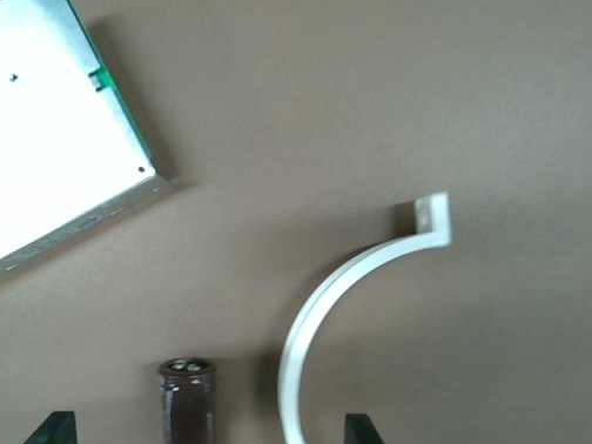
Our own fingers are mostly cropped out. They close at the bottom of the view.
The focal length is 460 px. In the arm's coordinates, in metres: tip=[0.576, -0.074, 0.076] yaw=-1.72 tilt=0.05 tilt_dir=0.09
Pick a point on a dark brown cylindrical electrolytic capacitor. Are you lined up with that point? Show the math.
Dark brown cylindrical electrolytic capacitor: pixel (186, 378)
Going straight down, the gripper lands at: (221, 374)
Error right in the image ≈ -0.016 m
Error up in the image ≈ 0.005 m
Image right, in the arm's axes = (cos(yaw), sin(yaw)) = (cos(-1.72), sin(-1.72)) = (-0.149, -0.989)
Image up, in the arm's axes = (-sin(yaw), cos(yaw)) = (0.989, -0.149)
Move = error right × image right + error up × image up = -0.016 × (-0.149, -0.989) + 0.005 × (0.989, -0.149) = (0.007, 0.015) m
New position = tip + move = (0.576, -0.074) + (0.007, 0.015) = (0.583, -0.059) m
Length of the move = √(0.007² + 0.015²) = 0.017 m
Lined up (within 0.02 m)? 0.017 < 0.02, so yes
